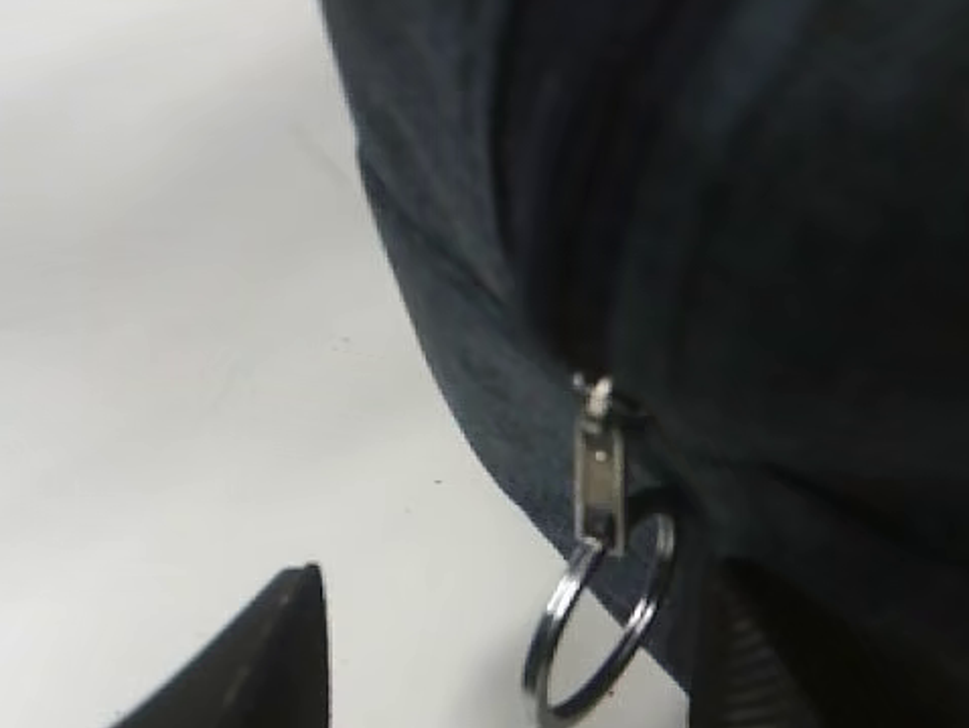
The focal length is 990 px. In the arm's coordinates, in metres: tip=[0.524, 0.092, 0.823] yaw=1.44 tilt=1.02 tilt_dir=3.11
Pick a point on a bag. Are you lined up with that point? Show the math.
Bag: at (854, 635)
Going straight down, the gripper lands at: (555, 726)
Error right in the picture ≈ 0.037 m
Error up in the picture ≈ -0.011 m, after correcting for the viewing angle (in raw pixels, the point is above the landing spot)
Picture right, in the arm's axes = (cos(yaw), sin(yaw)) = (cos(1.44), sin(1.44)) = (0.130, 0.991)
Picture up, in the arm's axes = (-sin(yaw), cos(yaw)) = (-0.991, 0.130)
Move = error right × picture right + error up × picture up = 0.037 × (0.130, 0.991) + (-0.011) × (-0.991, 0.130) = (0.016, 0.035) m
New position = tip + move = (0.524, 0.092) + (0.016, 0.035) = (0.540, 0.127) m
Distance to move = √(0.016² + 0.035²) = 0.038 m
Lined up (within 0.02 m)? 0.038 ≥ 0.02, so no
